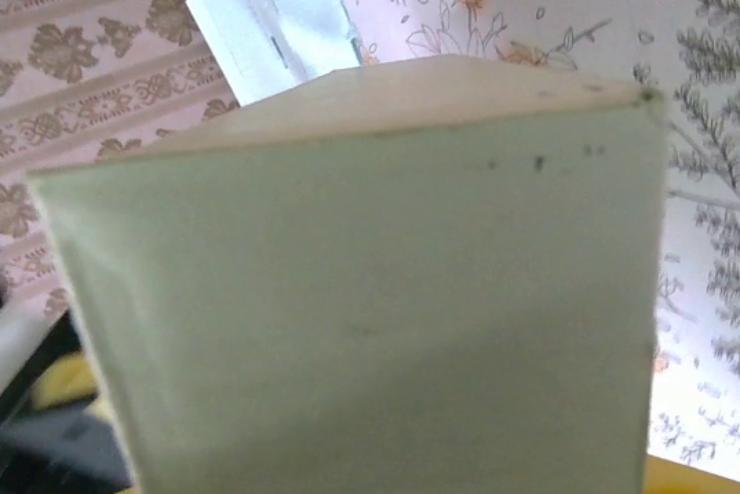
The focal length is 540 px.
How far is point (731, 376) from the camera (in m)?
0.152
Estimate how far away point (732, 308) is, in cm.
14.0
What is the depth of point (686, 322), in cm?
15.7
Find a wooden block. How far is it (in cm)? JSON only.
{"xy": [364, 297], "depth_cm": 4.5}
